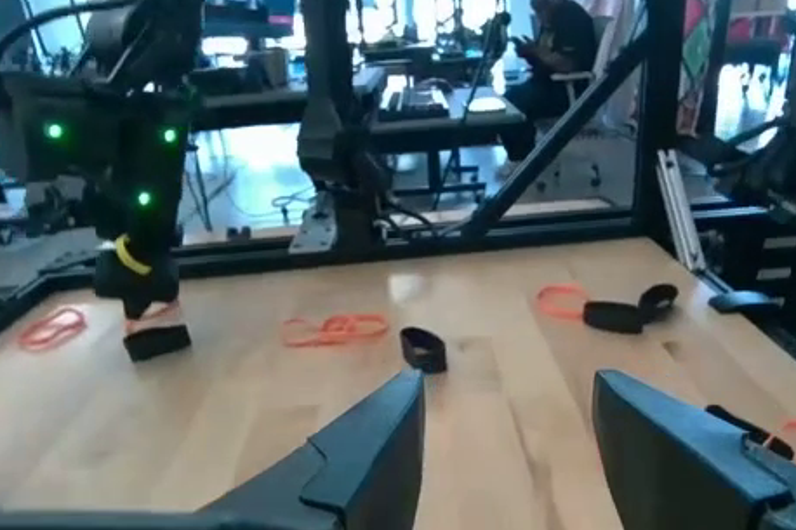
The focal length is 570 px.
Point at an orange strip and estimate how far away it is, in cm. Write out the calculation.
Position in the image: (49, 332)
Edge pixels: (23, 347), (82, 314)
Apparent span = √((82 - 23)² + (347 - 314)²) = 68 px
Physical span ≈ 6.4 cm
Depth = focal length · physical span / apparent span = 570 · 6.4 / 68 = 53.6 cm
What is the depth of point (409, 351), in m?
0.464
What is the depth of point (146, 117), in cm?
43.8
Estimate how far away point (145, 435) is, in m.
0.406
